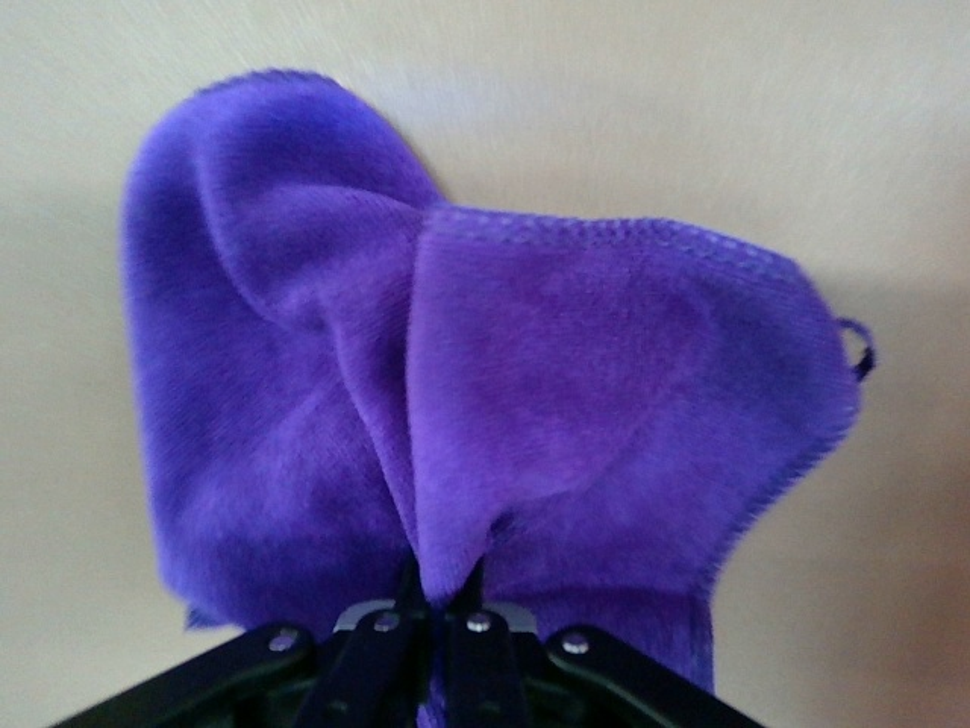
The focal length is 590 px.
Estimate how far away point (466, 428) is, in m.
0.13
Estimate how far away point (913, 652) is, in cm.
17.3
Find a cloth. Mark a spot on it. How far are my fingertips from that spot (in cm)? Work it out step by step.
Where the fingertips would meet: at (450, 580), depth ≈ 16.4 cm
Cloth: at (500, 410), depth ≈ 13.2 cm
Ahead = object depth − fingertip depth = 13.2 − 16.4 = -3.2 cm
Right of the fingertips ≈ 1.4 cm
Down from the fingertips ≈ -5.0 cm
Distance = √(ahead² + right² + down²) = √((-3.2)² + 1.4² + (-5.0)²) = 6.1 cm
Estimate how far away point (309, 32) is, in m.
0.13
